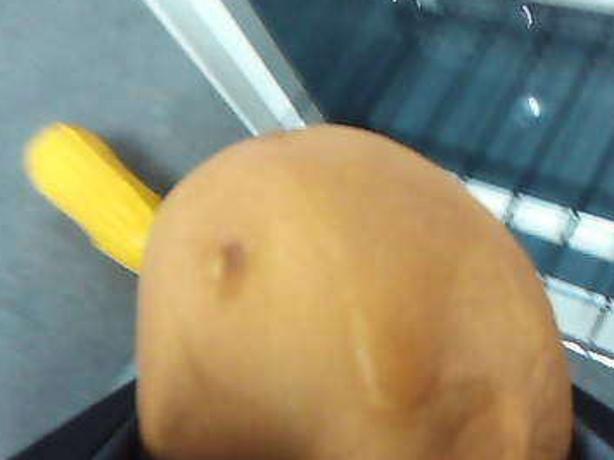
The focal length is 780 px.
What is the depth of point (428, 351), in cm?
8.4
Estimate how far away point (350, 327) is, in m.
0.082
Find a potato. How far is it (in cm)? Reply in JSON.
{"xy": [353, 393], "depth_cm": 8.1}
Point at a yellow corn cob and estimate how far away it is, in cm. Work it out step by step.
Location: (73, 168)
Opposite edges: (72, 218), (123, 165)
Apparent size = sqrt((123 - 72)^2 + (218 - 165)^2) = 74 px
Physical size ≈ 4.0 cm
Distance = focal length * physical size / apparent size = 780 * 4.0 / 74 = 42.2 cm
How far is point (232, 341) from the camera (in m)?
0.085
